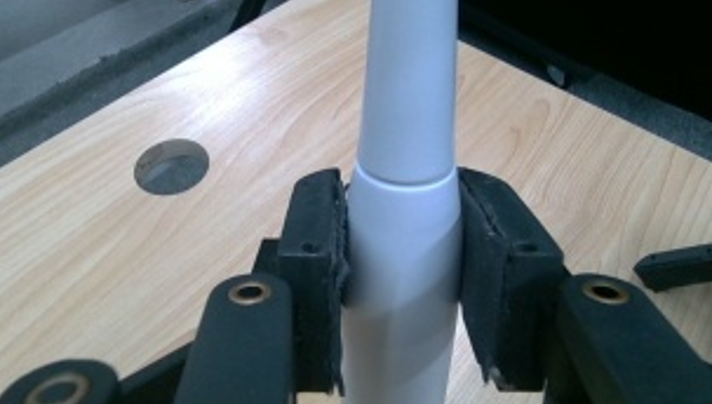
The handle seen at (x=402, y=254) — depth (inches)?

Approximately 3.5in

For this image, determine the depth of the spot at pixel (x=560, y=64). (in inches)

Approximately 50.7in

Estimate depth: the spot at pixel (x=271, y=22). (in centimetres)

Approximately 44.2cm

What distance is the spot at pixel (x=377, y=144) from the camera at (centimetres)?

Approximately 8.5cm

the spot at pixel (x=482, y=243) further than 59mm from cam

Yes

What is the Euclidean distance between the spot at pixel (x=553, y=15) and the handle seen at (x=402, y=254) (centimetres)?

Approximately 130.1cm

